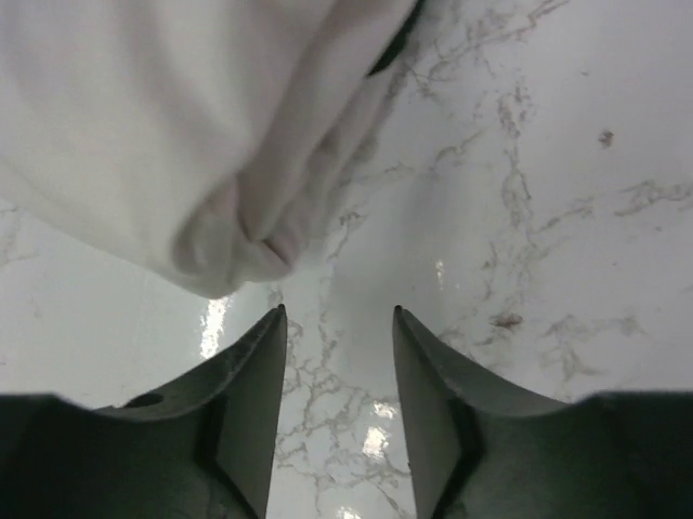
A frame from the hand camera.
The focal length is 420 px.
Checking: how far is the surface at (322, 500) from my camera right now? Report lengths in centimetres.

Its depth is about 20.1 centimetres.

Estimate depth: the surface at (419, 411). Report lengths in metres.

Estimated at 0.103 metres.

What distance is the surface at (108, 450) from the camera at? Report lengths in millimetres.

Close to 45 millimetres.

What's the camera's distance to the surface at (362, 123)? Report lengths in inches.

Somewhere near 6.6 inches.

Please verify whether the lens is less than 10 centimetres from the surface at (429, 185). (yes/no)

No

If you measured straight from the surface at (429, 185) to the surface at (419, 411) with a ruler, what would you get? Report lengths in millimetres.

Straight line: 101 millimetres.

